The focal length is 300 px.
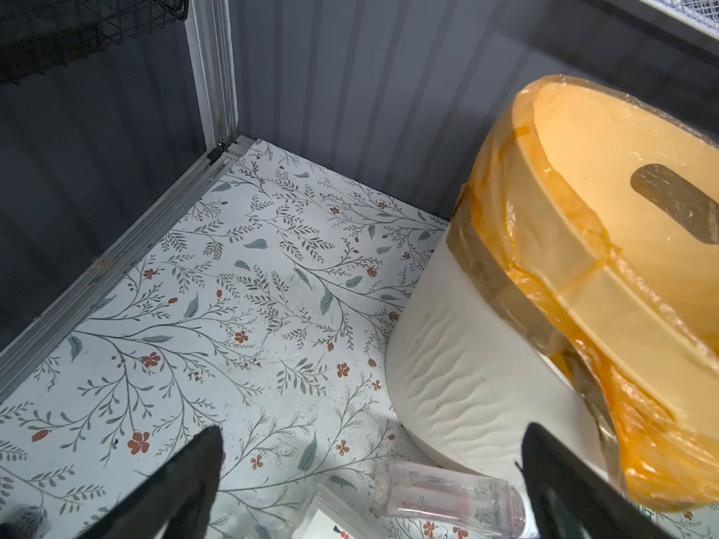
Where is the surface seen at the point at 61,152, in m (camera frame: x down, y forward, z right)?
(-0.117, 0.337, -0.318)

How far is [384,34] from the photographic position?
0.419 m

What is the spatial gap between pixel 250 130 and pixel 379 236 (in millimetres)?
322

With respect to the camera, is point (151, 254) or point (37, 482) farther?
point (151, 254)

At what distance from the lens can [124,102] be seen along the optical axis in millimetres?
388

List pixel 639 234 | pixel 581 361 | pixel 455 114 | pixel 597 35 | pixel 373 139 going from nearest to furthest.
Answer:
pixel 581 361, pixel 639 234, pixel 597 35, pixel 455 114, pixel 373 139

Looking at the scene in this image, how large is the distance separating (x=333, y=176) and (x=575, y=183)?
0.386 metres

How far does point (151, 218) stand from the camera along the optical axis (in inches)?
19.07

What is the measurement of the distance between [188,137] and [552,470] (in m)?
0.623

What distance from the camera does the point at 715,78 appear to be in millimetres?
351

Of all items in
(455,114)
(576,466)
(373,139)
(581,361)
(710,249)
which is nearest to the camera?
(576,466)

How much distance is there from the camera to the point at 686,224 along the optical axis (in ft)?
0.878

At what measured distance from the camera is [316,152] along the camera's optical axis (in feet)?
1.916

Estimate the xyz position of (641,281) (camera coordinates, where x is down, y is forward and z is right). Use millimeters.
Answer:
(4, 111, 107)

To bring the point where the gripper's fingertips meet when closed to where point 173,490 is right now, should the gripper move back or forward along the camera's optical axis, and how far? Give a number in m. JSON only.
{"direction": "back", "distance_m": 0.020}

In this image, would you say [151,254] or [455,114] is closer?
[151,254]

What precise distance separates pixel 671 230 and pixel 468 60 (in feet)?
1.009

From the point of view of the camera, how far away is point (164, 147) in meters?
0.481

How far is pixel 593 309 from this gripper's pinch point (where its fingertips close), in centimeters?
10.6

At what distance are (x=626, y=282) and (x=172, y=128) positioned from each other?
1.905ft

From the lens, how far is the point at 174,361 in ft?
1.112

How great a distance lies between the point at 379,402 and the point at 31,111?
447 mm

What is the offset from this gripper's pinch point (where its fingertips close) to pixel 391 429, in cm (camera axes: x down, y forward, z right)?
(12.3, 25.7, 3.5)

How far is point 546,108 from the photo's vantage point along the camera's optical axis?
0.240 m

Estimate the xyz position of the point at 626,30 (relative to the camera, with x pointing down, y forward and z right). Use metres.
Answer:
(-0.264, 0.345, 0.316)

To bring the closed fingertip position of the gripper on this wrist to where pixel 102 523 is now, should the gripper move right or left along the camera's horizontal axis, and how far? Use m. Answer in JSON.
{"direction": "left", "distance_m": 0.055}
